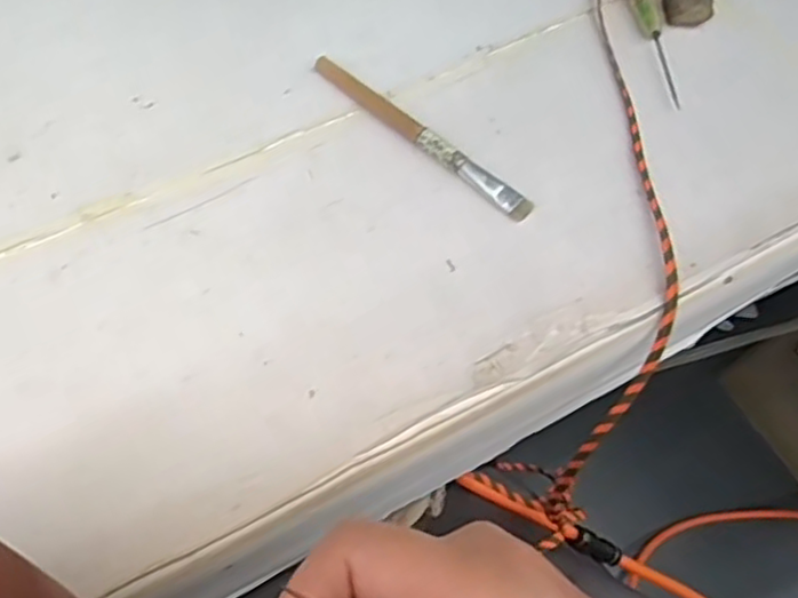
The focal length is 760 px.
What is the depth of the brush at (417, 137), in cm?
36.0
